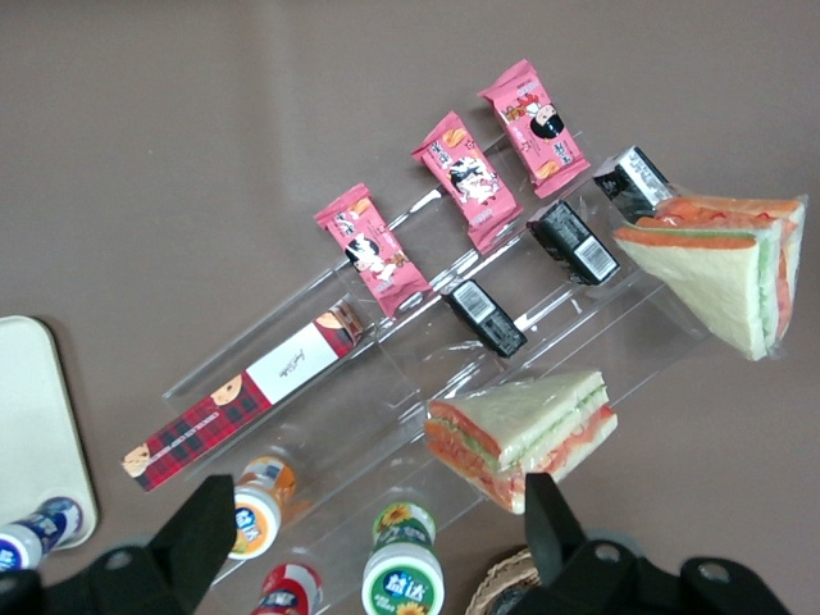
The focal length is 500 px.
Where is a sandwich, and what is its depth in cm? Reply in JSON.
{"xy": [496, 434], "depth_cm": 30.6}
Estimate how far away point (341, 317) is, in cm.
44.9
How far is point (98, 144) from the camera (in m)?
0.529
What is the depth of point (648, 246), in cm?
35.0
